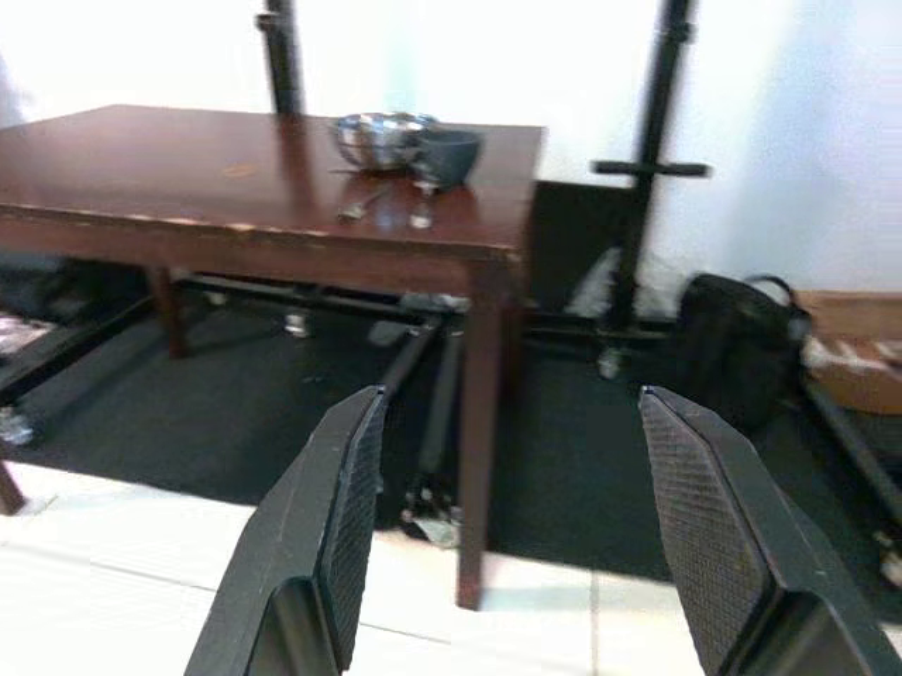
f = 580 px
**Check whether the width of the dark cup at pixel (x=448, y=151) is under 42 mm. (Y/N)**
N.

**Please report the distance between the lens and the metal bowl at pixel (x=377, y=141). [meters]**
0.796 m.

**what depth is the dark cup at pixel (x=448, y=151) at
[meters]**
0.755 m.

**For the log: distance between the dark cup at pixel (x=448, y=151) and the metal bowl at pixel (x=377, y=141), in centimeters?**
11.1 cm.

